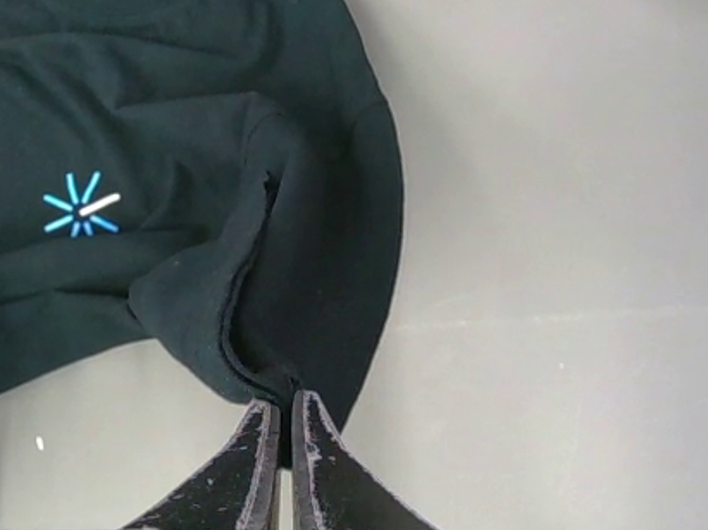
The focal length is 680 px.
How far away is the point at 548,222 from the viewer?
1.162 ft

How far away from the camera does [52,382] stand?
414 mm

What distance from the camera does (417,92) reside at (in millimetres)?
367

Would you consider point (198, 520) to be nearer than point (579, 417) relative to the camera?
Yes

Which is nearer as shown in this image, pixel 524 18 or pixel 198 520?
pixel 198 520

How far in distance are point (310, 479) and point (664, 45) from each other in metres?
0.33

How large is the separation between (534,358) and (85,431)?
0.27 metres

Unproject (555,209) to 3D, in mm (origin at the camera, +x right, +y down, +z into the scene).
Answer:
(102, -28, 353)

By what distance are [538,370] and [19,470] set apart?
331 millimetres

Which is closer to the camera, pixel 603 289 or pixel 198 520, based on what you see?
pixel 198 520

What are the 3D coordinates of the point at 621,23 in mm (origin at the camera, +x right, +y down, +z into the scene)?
(130, -118, 347)

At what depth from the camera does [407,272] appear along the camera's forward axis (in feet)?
1.21

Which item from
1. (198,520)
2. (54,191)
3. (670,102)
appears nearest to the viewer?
(198,520)

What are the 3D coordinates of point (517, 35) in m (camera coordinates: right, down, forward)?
(0.083, -0.116, 0.357)

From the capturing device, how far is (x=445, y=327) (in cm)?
36.5

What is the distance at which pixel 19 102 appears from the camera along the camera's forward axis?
40.7 centimetres

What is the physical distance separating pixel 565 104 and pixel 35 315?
0.33 m

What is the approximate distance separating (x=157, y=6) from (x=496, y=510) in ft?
1.12

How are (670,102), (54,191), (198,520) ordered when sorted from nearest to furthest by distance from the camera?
(198,520) < (670,102) < (54,191)

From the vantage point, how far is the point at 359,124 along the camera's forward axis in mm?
364

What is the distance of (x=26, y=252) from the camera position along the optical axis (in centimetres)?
40.4

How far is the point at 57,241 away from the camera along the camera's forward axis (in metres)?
0.40

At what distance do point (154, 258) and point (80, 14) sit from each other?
0.505 ft
